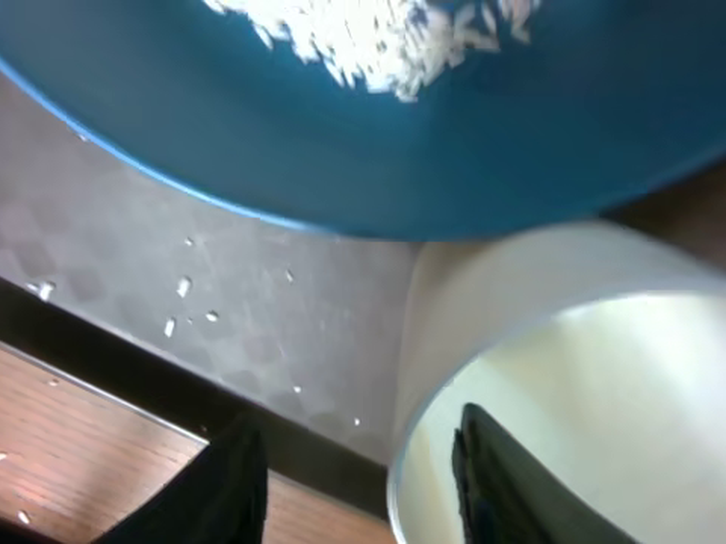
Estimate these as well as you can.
* **point (x=389, y=59) camera distance (inches):** 5
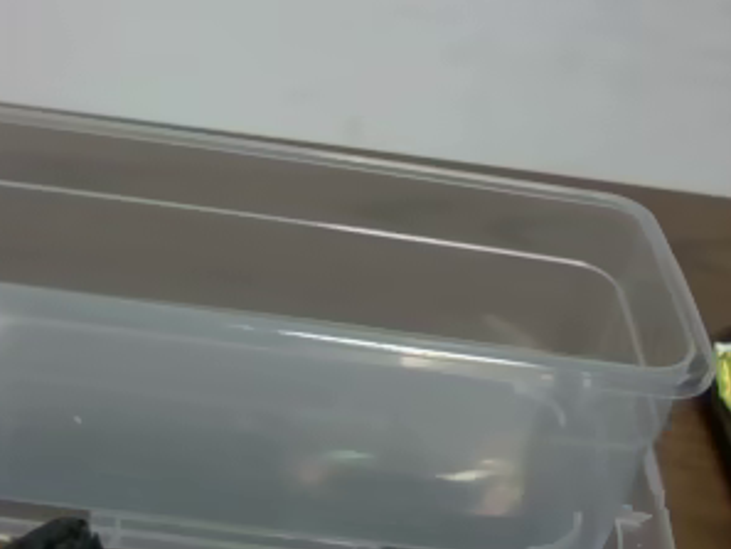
* **point (x=616, y=451) camera distance (inches):** 10
